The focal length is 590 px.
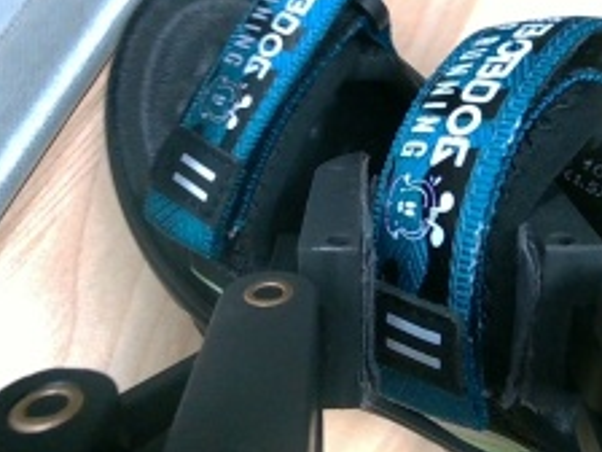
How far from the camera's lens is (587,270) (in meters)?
0.078

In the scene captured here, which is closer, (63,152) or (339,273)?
(339,273)

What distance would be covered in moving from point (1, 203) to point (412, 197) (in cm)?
13.8

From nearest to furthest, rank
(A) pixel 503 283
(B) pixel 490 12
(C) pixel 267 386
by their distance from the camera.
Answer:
(C) pixel 267 386
(A) pixel 503 283
(B) pixel 490 12

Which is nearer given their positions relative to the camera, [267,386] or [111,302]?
[267,386]

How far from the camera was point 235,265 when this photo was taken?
0.112m

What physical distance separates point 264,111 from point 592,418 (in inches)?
2.73

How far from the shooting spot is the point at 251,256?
0.372 ft

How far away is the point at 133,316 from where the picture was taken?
177mm

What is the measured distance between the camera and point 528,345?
0.082 m

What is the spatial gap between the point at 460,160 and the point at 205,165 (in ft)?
0.154

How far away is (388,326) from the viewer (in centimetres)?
9.0

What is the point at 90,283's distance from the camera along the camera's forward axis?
0.584 ft

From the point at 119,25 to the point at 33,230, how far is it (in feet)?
0.213

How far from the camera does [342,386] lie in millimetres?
87

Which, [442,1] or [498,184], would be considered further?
[442,1]

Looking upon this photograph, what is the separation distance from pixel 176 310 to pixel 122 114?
57 mm

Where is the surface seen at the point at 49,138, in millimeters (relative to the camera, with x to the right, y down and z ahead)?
(-72, -26, 181)

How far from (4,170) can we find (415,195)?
5.45 inches

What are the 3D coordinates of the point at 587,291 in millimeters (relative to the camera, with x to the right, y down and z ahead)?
(41, 9, 78)

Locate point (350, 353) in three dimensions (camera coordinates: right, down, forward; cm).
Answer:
(0.7, 1.9, 8.5)

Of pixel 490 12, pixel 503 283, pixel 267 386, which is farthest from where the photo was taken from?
pixel 490 12

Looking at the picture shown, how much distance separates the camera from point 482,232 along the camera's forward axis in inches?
3.16
